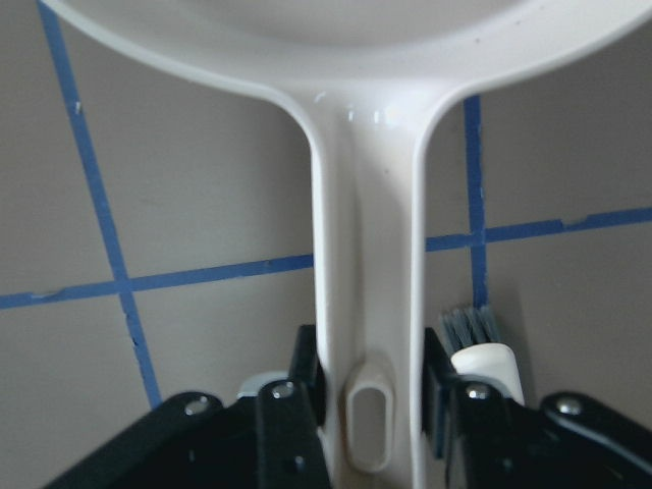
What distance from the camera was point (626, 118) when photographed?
0.962 feet

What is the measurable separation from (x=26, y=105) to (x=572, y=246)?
360 mm

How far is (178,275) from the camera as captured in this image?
12.49 inches

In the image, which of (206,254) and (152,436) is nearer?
(152,436)

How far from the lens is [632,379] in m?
0.327

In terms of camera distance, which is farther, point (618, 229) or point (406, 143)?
point (618, 229)

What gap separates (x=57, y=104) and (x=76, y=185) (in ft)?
0.168

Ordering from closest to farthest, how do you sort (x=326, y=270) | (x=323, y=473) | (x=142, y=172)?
(x=323, y=473) → (x=326, y=270) → (x=142, y=172)

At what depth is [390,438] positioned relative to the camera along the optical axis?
0.461 feet

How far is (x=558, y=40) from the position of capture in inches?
6.17

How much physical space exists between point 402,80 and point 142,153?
0.208 m

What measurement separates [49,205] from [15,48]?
9.7 centimetres

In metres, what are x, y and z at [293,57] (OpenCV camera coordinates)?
(-0.013, -0.065, 0.164)

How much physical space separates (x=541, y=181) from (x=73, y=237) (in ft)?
1.009

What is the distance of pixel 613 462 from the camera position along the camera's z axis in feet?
0.292

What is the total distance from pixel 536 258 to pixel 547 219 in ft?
0.086

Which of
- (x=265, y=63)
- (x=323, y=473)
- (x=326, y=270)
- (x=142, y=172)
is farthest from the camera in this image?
(x=142, y=172)

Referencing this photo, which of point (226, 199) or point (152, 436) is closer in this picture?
point (152, 436)

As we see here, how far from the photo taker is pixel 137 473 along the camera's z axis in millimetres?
85

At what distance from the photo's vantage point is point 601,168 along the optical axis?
11.79 inches

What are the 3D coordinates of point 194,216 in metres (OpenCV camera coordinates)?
(-0.089, -0.018, 0.308)

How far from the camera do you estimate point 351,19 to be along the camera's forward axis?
17.9cm

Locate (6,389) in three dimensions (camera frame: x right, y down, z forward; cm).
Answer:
(-23.2, 10.5, 33.5)
